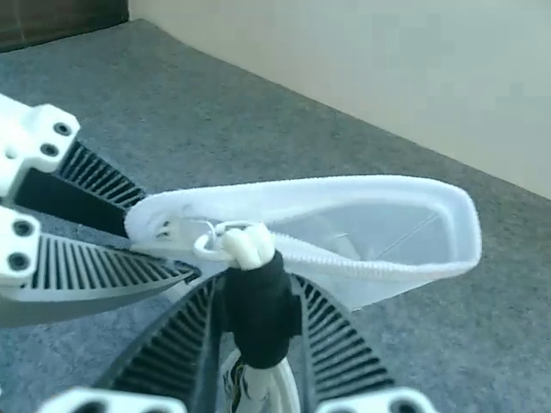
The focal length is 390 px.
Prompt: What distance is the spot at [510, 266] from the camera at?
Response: about 39 centimeters

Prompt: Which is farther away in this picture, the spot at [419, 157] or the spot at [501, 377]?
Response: the spot at [419, 157]

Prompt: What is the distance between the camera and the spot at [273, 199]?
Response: about 14 centimeters

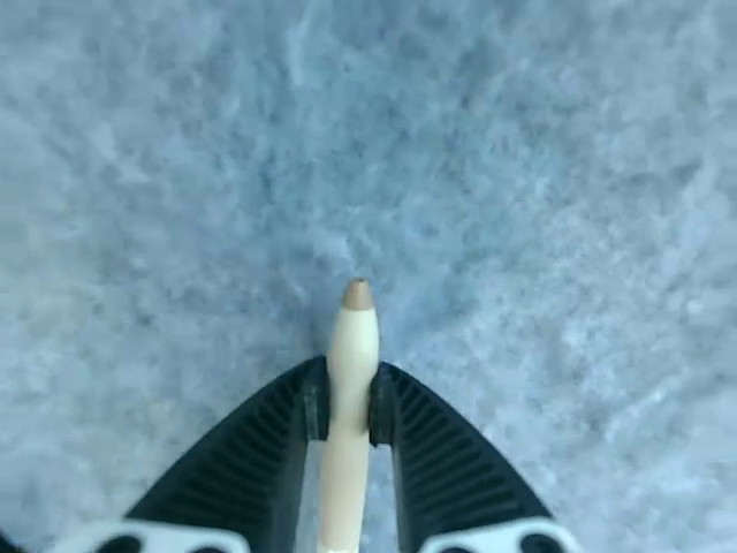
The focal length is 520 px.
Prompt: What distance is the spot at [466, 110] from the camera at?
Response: about 10 centimeters

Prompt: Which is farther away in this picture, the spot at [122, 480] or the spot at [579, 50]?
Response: the spot at [122, 480]

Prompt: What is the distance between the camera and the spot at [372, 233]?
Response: about 11 centimeters

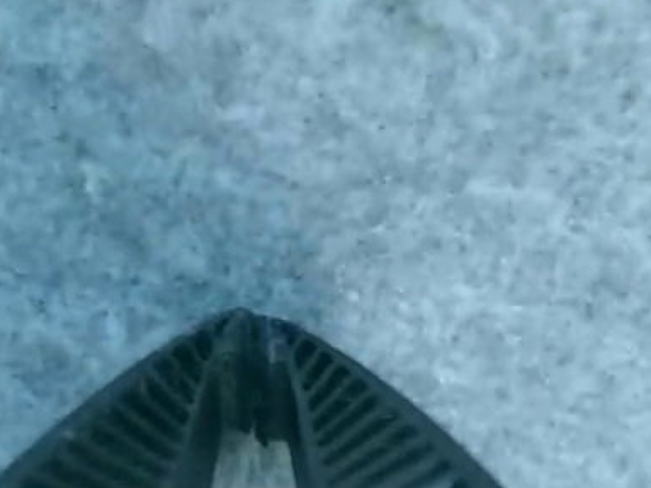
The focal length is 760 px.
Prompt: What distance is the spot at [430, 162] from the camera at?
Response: about 14 centimeters

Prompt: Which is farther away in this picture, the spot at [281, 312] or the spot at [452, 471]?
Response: the spot at [281, 312]

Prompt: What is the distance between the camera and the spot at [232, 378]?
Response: about 13 centimeters

